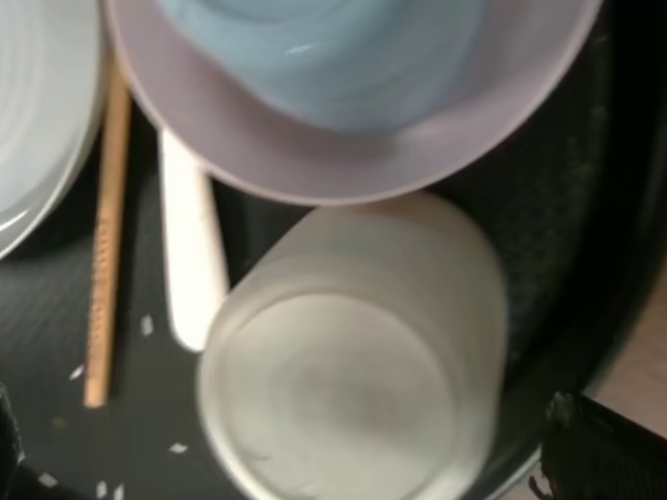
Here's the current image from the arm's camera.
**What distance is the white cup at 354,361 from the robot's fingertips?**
18 millimetres.

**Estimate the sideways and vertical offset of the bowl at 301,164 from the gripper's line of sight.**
Right by 6 millimetres / up by 17 millimetres.

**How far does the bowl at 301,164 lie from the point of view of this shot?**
160 millimetres.

